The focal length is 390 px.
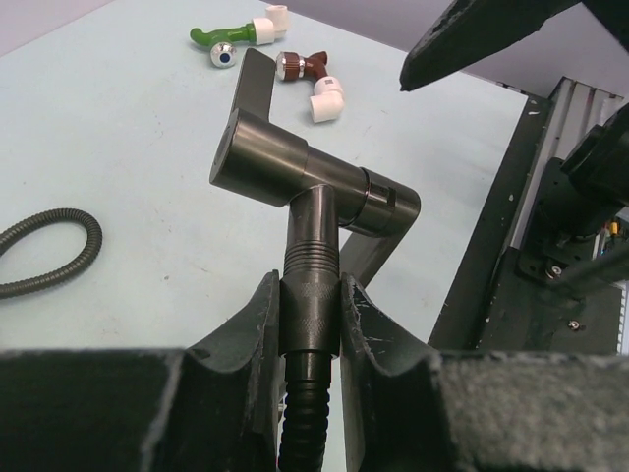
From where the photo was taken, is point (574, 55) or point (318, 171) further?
point (574, 55)

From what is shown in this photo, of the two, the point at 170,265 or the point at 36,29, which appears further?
the point at 36,29

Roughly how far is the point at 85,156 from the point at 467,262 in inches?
18.18

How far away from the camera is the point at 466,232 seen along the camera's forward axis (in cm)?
43.4

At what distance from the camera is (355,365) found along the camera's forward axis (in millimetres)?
87

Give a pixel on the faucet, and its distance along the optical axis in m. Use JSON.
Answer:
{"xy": [295, 167], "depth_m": 0.145}

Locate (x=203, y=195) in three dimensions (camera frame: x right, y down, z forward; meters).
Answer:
(-0.130, -0.050, 0.438)

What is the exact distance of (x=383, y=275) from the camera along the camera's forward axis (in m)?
0.393

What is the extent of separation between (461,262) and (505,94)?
1.104 ft

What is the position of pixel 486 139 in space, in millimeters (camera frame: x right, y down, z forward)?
(233, -138, 529)

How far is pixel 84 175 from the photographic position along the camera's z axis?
0.443m

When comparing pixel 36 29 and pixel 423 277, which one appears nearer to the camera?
pixel 423 277

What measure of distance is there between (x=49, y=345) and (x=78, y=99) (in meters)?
0.353

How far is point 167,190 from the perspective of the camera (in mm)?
439

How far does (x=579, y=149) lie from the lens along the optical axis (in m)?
0.366

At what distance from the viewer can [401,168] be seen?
1.585 ft

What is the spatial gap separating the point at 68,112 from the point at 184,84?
15.7 centimetres

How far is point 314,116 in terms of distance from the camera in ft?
1.657
